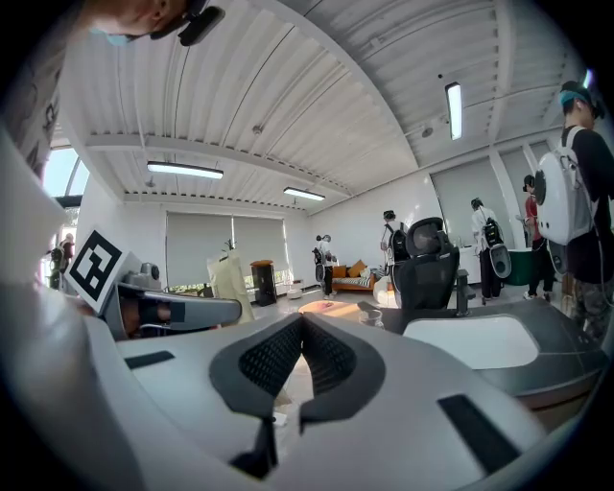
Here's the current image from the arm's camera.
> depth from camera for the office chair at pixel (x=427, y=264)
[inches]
~23.8 inches
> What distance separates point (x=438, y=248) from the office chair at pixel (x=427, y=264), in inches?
~3.9 inches
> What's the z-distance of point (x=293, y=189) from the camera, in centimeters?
~289.2 centimeters
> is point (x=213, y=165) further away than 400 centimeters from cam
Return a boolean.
false
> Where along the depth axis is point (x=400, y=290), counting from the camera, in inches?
~25.8 inches
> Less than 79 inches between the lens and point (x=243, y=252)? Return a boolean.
false
